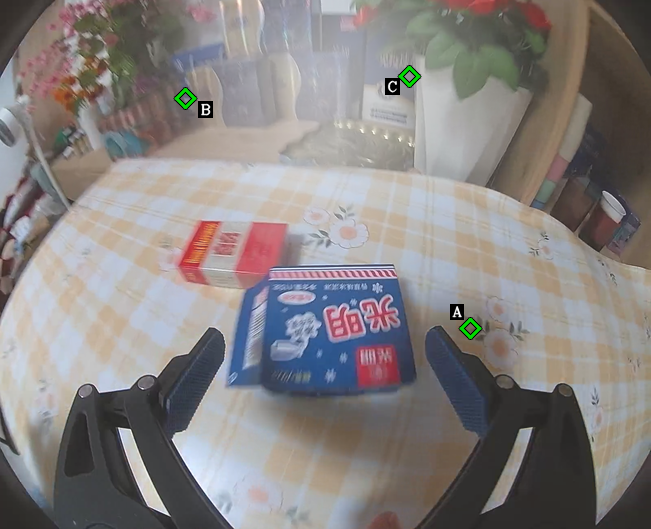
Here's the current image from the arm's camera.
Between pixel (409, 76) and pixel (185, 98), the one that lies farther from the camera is pixel (185, 98).
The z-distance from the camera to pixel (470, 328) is 6.8 in.
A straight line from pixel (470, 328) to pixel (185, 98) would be 30.2 in long.
